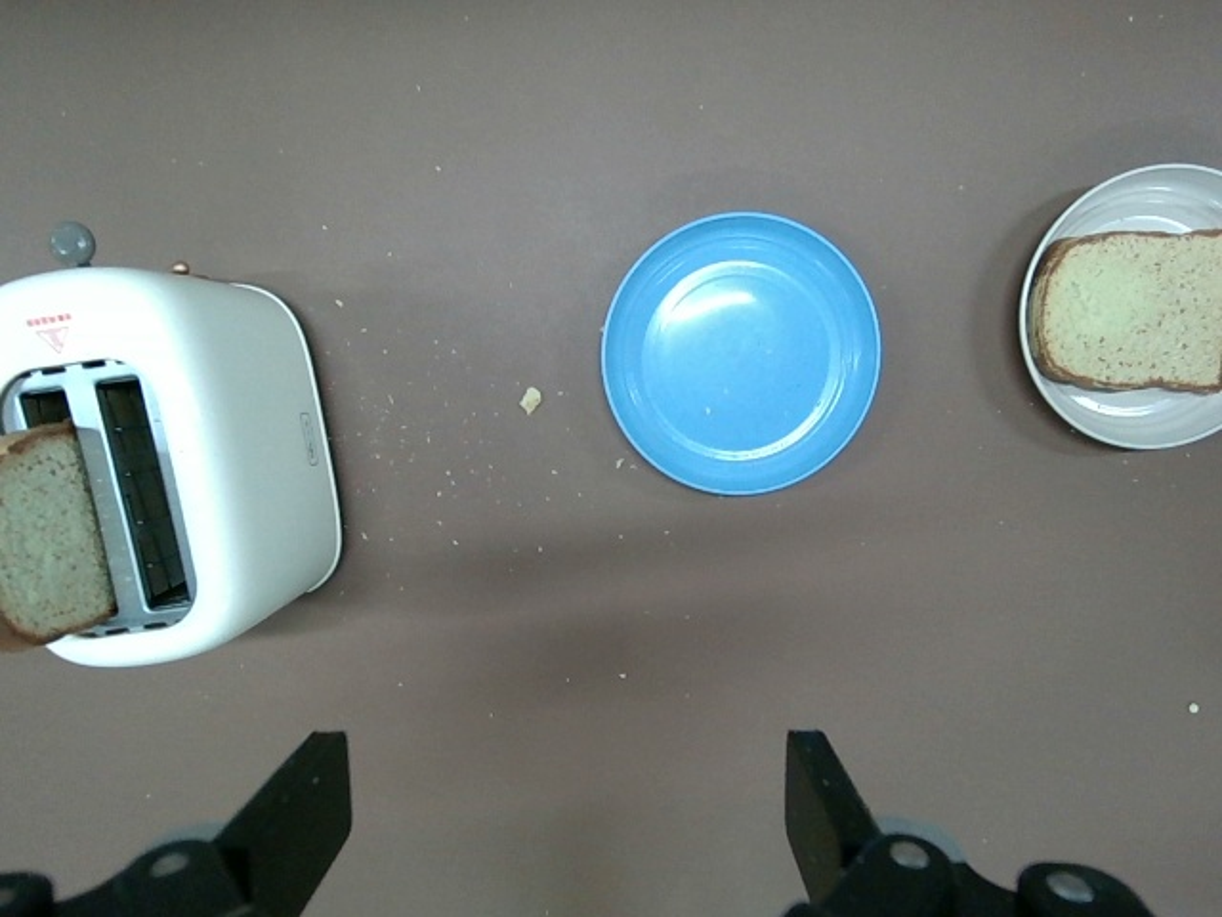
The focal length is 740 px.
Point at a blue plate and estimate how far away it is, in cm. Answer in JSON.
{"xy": [739, 335], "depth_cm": 53.9}
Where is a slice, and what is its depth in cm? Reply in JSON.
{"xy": [1127, 304], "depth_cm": 52.3}
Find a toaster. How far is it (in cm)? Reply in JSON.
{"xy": [180, 373], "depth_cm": 39.4}
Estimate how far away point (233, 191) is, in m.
0.534
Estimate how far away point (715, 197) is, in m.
0.535
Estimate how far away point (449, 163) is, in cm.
53.1
